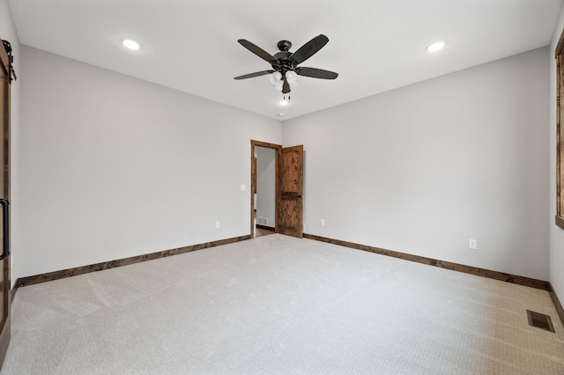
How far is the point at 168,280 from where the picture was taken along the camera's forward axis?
9.55ft

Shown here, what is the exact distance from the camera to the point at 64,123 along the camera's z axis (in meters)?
3.01

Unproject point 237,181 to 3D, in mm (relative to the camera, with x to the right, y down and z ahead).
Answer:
(-894, -115, 4961)

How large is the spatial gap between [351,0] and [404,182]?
8.76ft

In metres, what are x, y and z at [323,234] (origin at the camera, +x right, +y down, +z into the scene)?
(0.84, 0.94, 4.95)

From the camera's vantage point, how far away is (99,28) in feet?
8.07

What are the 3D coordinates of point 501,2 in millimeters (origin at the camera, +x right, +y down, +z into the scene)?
(1827, -1542, 2053)

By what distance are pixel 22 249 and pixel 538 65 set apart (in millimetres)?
6122

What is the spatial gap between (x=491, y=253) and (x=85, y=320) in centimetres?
431

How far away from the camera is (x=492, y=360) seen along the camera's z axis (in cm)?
160

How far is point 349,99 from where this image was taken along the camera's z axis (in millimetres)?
4379

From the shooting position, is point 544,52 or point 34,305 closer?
point 34,305

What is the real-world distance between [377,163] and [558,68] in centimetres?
222

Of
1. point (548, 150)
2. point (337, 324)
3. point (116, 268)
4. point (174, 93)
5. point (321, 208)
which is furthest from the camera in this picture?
point (321, 208)

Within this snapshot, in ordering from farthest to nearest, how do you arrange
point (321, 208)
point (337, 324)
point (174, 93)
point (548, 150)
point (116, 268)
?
1. point (321, 208)
2. point (174, 93)
3. point (116, 268)
4. point (548, 150)
5. point (337, 324)

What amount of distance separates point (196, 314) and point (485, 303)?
271 centimetres

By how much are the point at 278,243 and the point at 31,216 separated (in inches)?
138

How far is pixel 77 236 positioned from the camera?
3.12m

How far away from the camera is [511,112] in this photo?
291 cm

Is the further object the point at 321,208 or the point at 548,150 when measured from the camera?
the point at 321,208

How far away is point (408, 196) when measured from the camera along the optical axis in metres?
3.78

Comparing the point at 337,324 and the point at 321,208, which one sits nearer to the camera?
the point at 337,324

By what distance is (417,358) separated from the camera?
161cm
